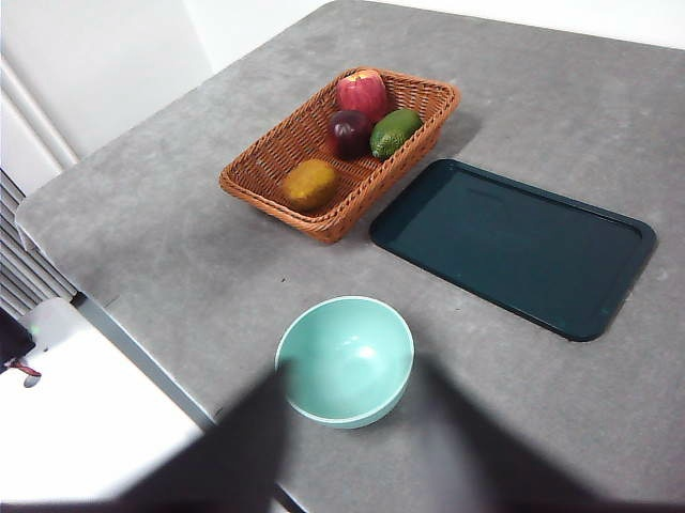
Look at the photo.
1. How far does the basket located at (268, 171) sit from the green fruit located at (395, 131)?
173 mm
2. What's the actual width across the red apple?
69 mm
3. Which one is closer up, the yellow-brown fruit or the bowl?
the bowl
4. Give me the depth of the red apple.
638 mm
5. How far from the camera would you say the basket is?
633 mm
